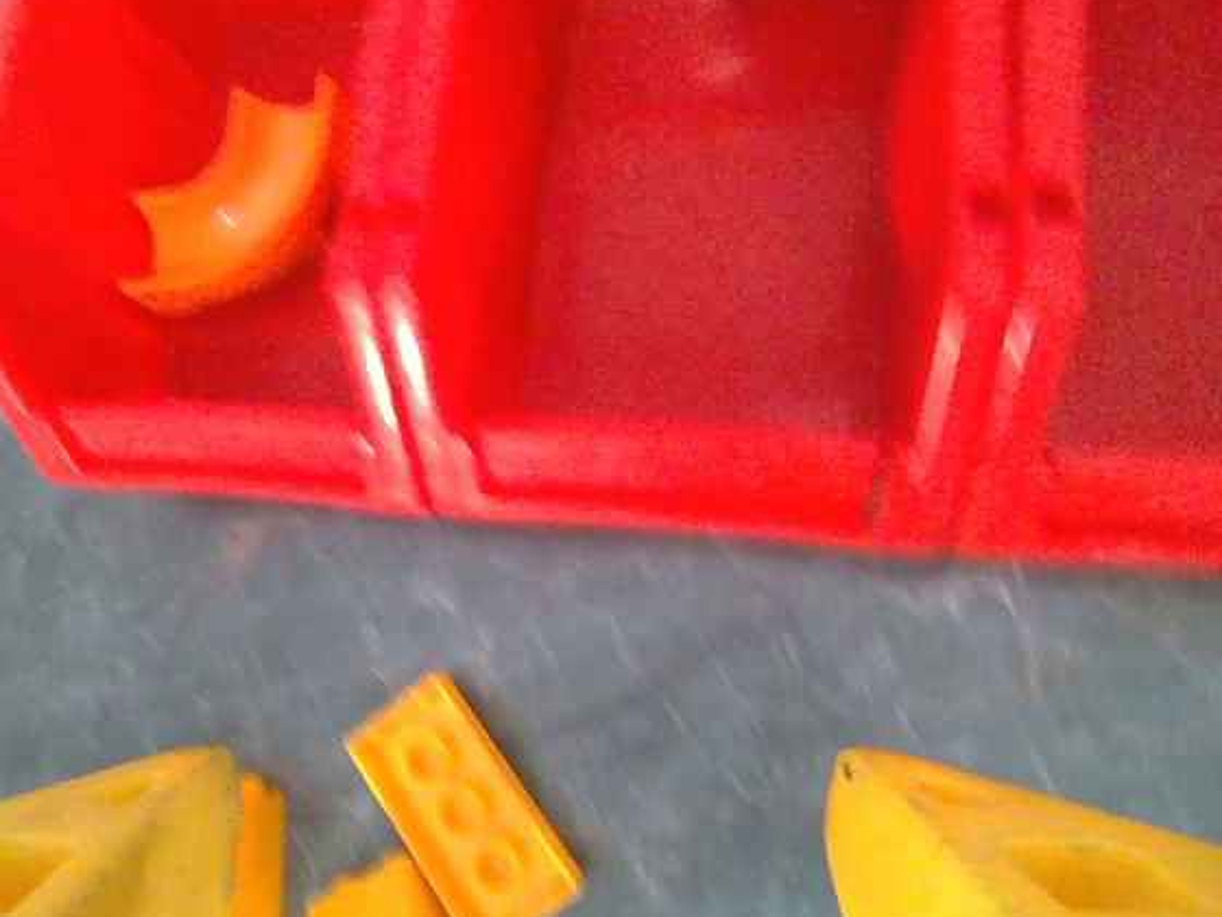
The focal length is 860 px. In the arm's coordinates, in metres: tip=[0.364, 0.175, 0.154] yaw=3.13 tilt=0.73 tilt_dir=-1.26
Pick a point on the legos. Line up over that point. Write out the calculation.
Legos: at (463, 815)
Going straight down, the gripper lands at: (679, 718)
Gap right in the picture ≈ -0.055 m
Gap up in the picture ≈ -0.025 m
Picture right, in the arm's axes = (cos(yaw), sin(yaw)) = (cos(3.13), sin(3.13)) = (-1.000, 0.012)
Picture up, in the arm's axes = (-sin(yaw), cos(yaw)) = (-0.012, -1.000)
Move = gap right · picture right + gap up · picture up = -0.055 · (-1.000, 0.012) + (-0.025) · (-0.012, -1.000) = (0.055, 0.024) m
Goal = tip + move = (0.364, 0.175) + (0.055, 0.024) = (0.419, 0.199) m
Distance to move = √(0.055² + 0.024²) = 0.060 m
Lined up before the move (within 0.02 m)? 0.060 ≥ 0.02, so no
